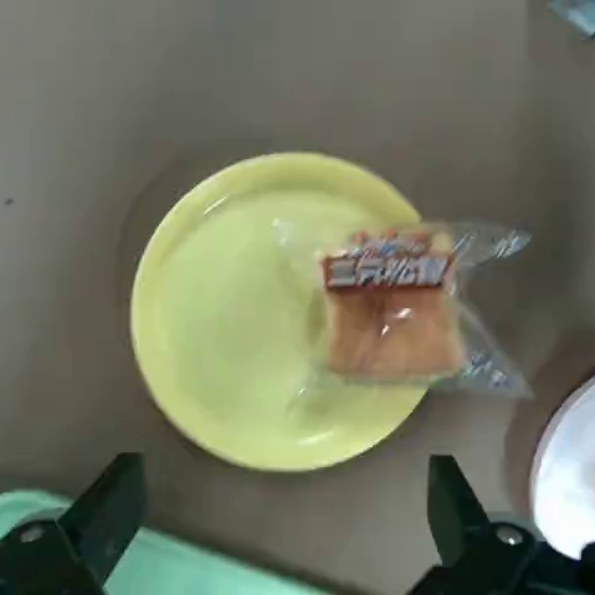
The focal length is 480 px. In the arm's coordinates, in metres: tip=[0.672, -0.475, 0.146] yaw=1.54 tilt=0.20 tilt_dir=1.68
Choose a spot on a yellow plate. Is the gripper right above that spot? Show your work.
Yellow plate: at (226, 326)
Spot straight below the gripper: (260, 365)
Gap right in the image ~ -0.020 m
Gap up in the image ~ 0.024 m
Image right, in the arm's axes = (cos(yaw), sin(yaw)) = (cos(1.54), sin(1.54)) = (0.031, 1.000)
Image up, in the arm's axes = (-sin(yaw), cos(yaw)) = (-1.000, 0.031)
Move = gap right * image right + gap up * image up = -0.020 * (0.031, 1.000) + 0.024 * (-1.000, 0.031) = (-0.025, -0.019) m
Goal = tip + move = (0.672, -0.475) + (-0.025, -0.019) = (0.647, -0.494) m
Length of the move = sqrt((-0.025)**2 + (-0.019)**2) = 0.031 m
Lined up (within 0.02 m)? 0.031 >= 0.02, so no
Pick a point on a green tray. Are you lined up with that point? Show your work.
Green tray: at (159, 564)
Spot straight below the gripper: (260, 365)
Gap right in the image ~ -0.064 m
Gap up in the image ~ -0.125 m
Image right, in the arm's axes = (cos(yaw), sin(yaw)) = (cos(1.54), sin(1.54)) = (0.031, 1.000)
Image up, in the arm's axes = (-sin(yaw), cos(yaw)) = (-1.000, 0.031)
Move = gap right * image right + gap up * image up = -0.064 * (0.031, 1.000) + (-0.125) * (-1.000, 0.031) = (0.123, -0.068) m
Goal = tip + move = (0.672, -0.475) + (0.123, -0.068) = (0.795, -0.543) m
Length of the move = sqrt(0.123**2 + (-0.068)**2) = 0.141 m
Lined up (within 0.02 m)? 0.141 >= 0.02, so no
